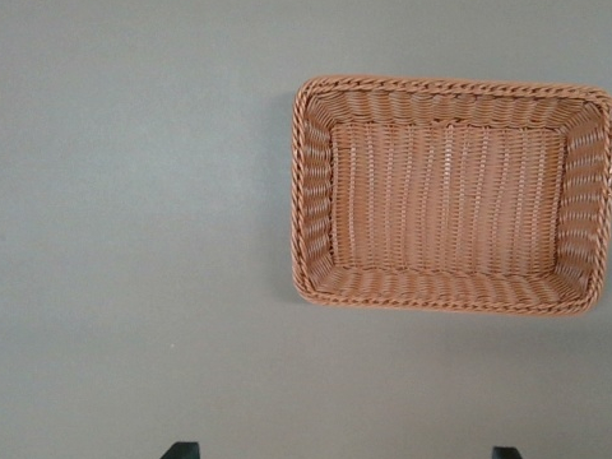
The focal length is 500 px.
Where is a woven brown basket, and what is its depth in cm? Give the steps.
Location: (457, 195)
Edges: (294, 188), (611, 202)
Apparent span = √((611 - 294)² + (202 - 188)²) = 317 px
Actual span ≈ 34.0 cm
Depth = focal length · actual span / apparent span = 500 · 34.0 / 317 = 53.6 cm
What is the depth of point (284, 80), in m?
0.574
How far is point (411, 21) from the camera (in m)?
0.561
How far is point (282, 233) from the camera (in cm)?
60.3
